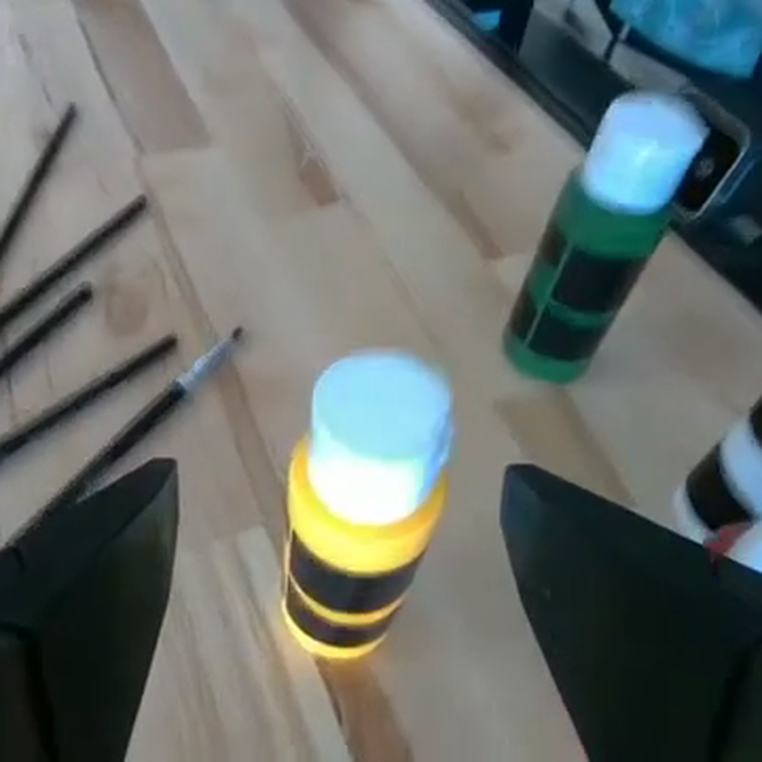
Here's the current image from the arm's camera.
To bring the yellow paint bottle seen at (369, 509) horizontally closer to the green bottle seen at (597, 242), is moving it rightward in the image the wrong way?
no
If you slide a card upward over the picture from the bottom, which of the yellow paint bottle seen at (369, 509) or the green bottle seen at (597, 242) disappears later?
the green bottle
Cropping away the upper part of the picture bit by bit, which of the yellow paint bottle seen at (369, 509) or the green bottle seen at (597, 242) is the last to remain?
the yellow paint bottle
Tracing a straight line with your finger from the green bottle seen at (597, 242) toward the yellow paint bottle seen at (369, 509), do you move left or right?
left
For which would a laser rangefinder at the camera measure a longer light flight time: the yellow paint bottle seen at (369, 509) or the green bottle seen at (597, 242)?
the green bottle
